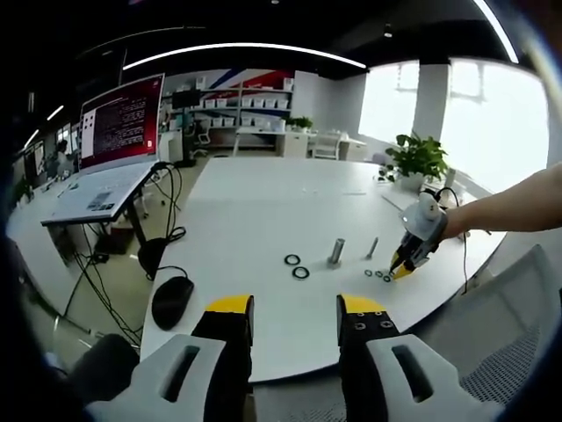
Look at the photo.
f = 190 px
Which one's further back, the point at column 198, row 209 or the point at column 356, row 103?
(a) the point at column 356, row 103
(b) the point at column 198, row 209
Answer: (a)
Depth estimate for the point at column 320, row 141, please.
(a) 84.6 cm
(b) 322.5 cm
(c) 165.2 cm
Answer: (b)
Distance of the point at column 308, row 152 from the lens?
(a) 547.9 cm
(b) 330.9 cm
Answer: (b)
